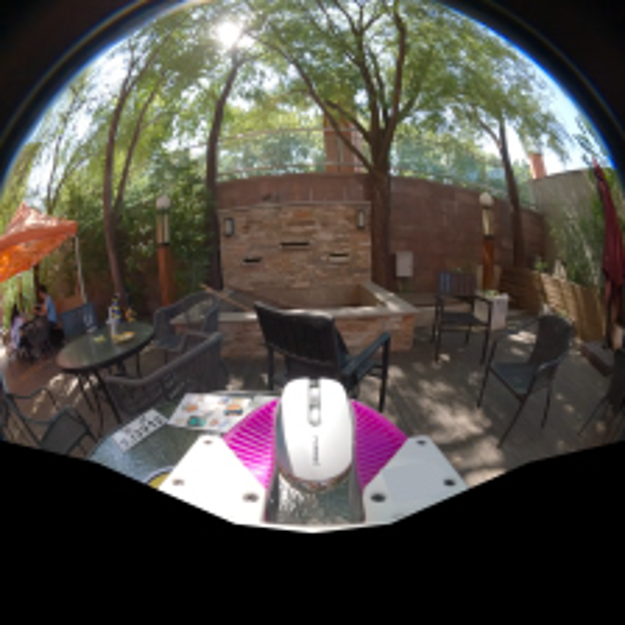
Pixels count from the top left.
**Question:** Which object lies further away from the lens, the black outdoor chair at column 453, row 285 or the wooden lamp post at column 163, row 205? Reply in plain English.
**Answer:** The wooden lamp post is farther.

